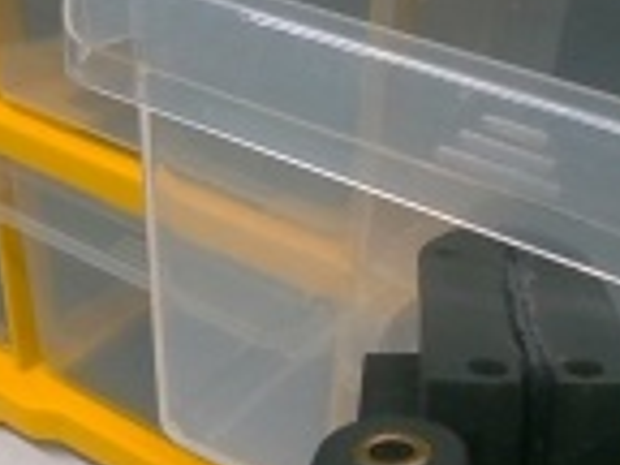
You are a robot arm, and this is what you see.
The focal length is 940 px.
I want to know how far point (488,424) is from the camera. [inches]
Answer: 3.1 in or so.
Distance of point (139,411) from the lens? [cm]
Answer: 29.6 cm or so.
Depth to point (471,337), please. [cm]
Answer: Its depth is about 8.6 cm.
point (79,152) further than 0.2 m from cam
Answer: yes
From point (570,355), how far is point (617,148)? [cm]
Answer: I get 2.0 cm.
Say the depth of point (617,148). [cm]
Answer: I'd say 8.5 cm.
